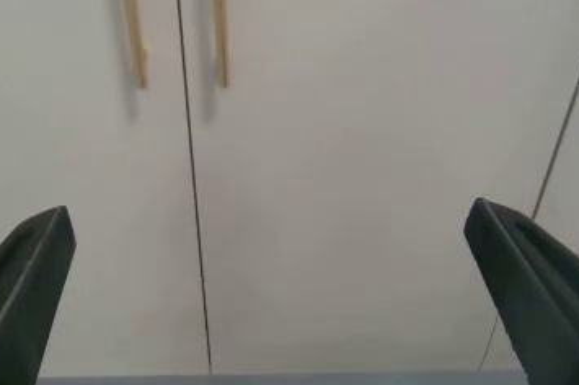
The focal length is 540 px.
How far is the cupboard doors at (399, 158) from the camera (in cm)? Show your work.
True size ≈ 36.6 cm
Opposite edges: (196, 158), (548, 158)
Size in pixels = 548 - 196 = 352 px
Distance from the camera = focal length × true size / size in pixels = 540 × 36.6 / 352 = 56.1 cm
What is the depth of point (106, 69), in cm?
49.8
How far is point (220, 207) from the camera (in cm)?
58.8
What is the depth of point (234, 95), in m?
0.514
